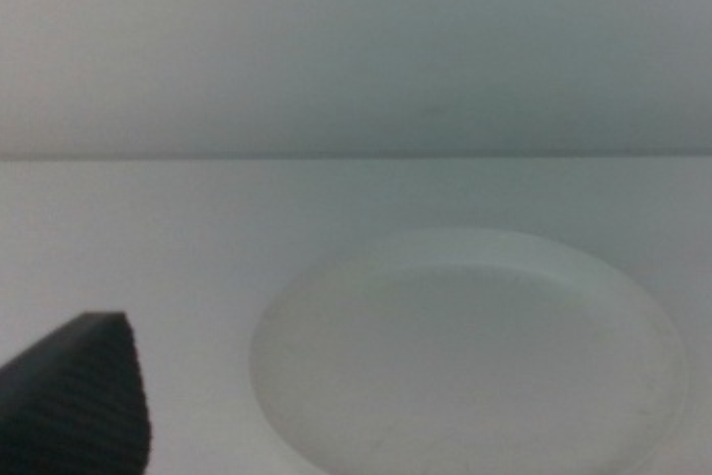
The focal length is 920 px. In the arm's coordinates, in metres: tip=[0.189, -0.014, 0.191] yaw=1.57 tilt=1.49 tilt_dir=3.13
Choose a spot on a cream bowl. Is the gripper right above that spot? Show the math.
Cream bowl: pixel (467, 363)
Where the gripper would land: below the picture
Error right in the picture: about 0.011 m
Error up in the picture: about 0.228 m
Picture right, in the arm's axes = (cos(yaw), sin(yaw)) = (cos(1.57), sin(1.57)) = (0.001, 1.000)
Picture up, in the arm's axes = (-sin(yaw), cos(yaw)) = (-1.000, 0.001)
Move = error right * picture right + error up * picture up = 0.011 * (0.001, 1.000) + 0.228 * (-1.000, 0.001) = (-0.228, 0.011) m
Goal = tip + move = (0.189, -0.014) + (-0.228, 0.011) = (-0.039, -0.003) m
Length of the move = sqrt((-0.228)^2 + 0.011^2) = 0.228 m
Lined up (within 0.02 m)? 0.228 >= 0.02, so no
